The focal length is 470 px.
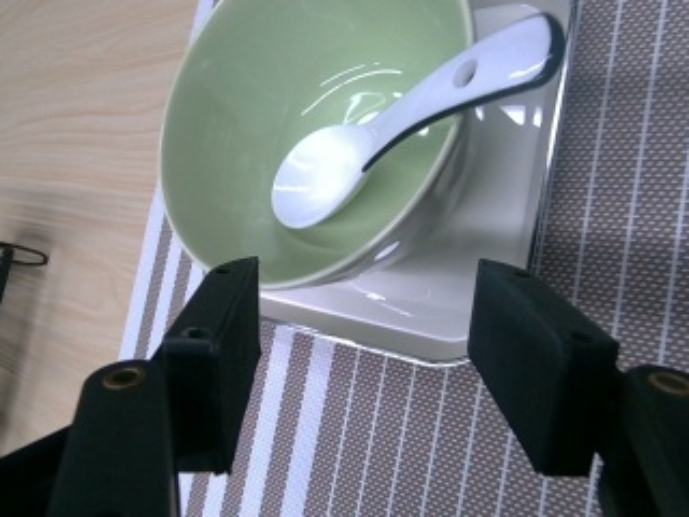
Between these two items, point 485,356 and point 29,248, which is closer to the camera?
point 485,356

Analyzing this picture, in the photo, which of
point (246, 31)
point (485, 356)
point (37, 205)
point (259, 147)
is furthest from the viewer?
point (37, 205)

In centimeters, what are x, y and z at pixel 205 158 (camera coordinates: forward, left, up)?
(18.7, 5.6, 4.1)

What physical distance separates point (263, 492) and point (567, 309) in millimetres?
179

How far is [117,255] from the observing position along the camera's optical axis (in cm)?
29.8

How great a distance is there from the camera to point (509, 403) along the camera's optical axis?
3.45 inches

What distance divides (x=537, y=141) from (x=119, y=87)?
295mm

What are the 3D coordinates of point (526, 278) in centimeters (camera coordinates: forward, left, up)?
(9.2, -3.5, -0.4)

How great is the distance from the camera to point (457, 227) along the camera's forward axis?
18.3 centimetres

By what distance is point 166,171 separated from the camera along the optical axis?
17.7 centimetres

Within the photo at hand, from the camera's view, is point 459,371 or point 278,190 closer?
point 459,371

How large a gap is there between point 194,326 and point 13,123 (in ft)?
1.532

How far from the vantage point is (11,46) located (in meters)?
0.451

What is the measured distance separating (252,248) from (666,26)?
16.2 cm

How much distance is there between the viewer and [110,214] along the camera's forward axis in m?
0.310

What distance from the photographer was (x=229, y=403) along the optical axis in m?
0.077

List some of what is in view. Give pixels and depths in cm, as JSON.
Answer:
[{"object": "white spoon", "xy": [403, 110], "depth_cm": 13.4}, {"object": "pale green bowl", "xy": [296, 110], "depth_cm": 20.4}, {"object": "white square plate", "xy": [446, 294], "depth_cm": 18.0}]

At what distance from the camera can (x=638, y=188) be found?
157 mm
